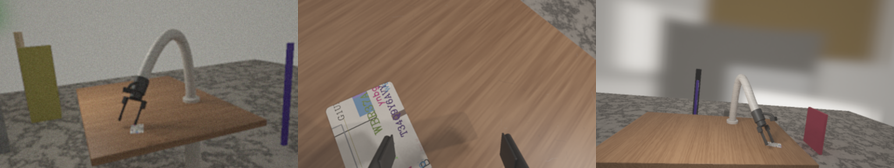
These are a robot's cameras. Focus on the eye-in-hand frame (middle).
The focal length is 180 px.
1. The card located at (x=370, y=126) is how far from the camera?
About 14 centimetres.
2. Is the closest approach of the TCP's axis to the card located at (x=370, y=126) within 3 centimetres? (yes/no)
No.
